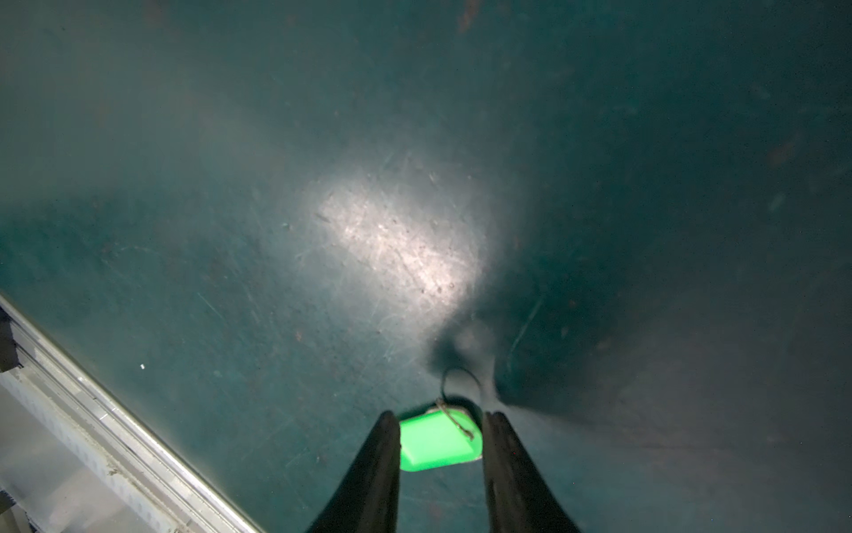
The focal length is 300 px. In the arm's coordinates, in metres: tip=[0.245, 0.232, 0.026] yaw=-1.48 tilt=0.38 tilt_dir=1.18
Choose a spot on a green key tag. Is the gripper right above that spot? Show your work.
Green key tag: pixel (442, 435)
Going straight down, the gripper lands at: (454, 392)
Gap right in the image: about -0.004 m
Gap up in the image: about -0.018 m
Image right, in the arm's axes = (cos(yaw), sin(yaw)) = (cos(-1.48), sin(-1.48)) = (0.091, -0.996)
Image up, in the arm's axes = (-sin(yaw), cos(yaw)) = (0.996, 0.091)
Move = gap right * image right + gap up * image up = -0.004 * (0.091, -0.996) + (-0.018) * (0.996, 0.091) = (-0.018, 0.002) m
Goal = tip + move = (0.245, 0.232) + (-0.018, 0.002) = (0.227, 0.234) m
Distance to move = sqrt((-0.018)^2 + 0.002^2) = 0.018 m
Lined up (within 0.02 m)? 0.018 < 0.02, so yes
